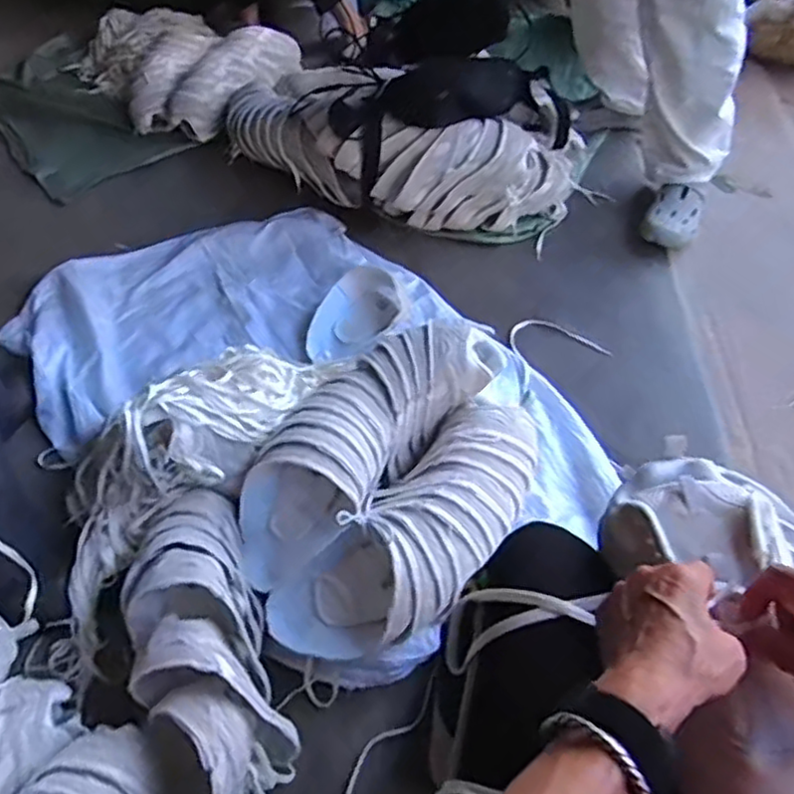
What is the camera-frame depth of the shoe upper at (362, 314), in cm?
128.9
